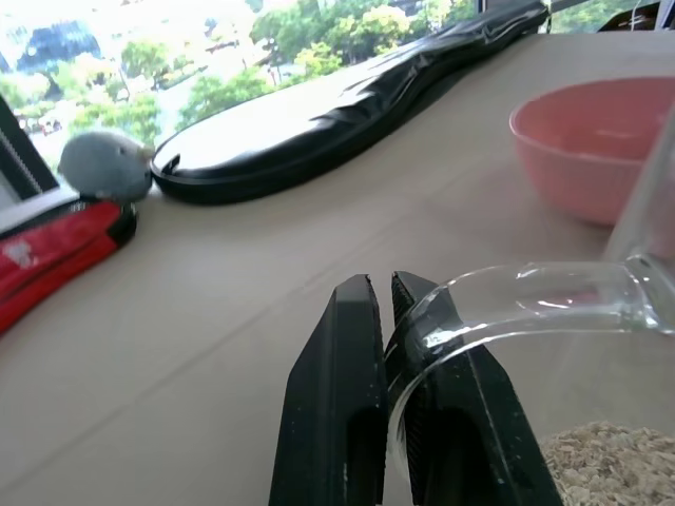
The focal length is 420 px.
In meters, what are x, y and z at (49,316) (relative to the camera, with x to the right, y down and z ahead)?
(-0.216, 0.047, 0.295)

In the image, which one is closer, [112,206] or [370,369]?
[370,369]

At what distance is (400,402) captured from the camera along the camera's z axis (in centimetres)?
7.0

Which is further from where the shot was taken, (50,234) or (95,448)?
(50,234)

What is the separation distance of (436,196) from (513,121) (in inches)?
2.94

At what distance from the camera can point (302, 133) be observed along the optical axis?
1.311 ft

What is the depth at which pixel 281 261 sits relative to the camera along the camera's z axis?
0.288m

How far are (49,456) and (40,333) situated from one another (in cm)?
11.5

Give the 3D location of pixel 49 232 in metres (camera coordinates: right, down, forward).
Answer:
(-0.251, -0.017, 0.345)

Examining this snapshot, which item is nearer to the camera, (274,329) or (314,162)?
(274,329)

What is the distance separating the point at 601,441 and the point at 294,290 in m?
0.173

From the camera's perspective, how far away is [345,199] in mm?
346

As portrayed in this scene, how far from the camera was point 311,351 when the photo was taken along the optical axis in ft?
0.229

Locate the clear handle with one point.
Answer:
(497, 295)

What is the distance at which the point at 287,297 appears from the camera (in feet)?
0.836

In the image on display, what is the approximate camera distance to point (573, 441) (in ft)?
0.449

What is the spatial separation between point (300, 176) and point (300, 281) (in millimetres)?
148

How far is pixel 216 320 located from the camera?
253 mm
